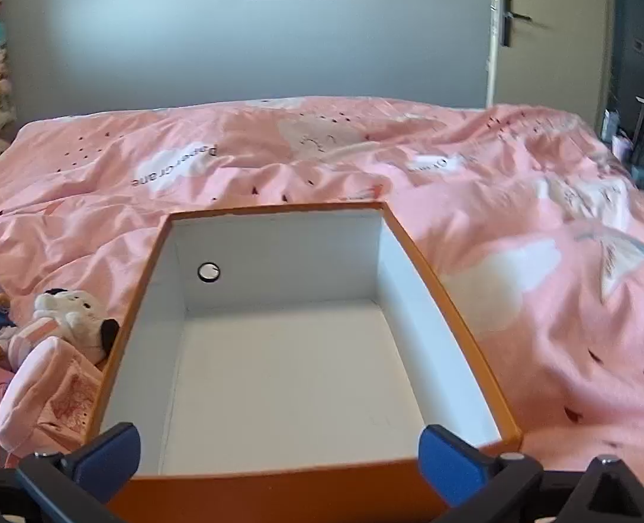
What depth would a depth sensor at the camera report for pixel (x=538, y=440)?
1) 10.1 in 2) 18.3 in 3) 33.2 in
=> 1)
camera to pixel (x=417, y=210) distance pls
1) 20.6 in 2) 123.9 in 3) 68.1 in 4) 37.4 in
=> 1)
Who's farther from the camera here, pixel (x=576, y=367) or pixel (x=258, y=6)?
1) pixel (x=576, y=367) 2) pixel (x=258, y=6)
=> 2)
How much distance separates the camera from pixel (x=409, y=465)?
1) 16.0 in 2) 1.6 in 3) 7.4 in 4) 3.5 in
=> 3)
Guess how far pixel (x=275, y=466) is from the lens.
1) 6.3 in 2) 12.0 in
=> 2)
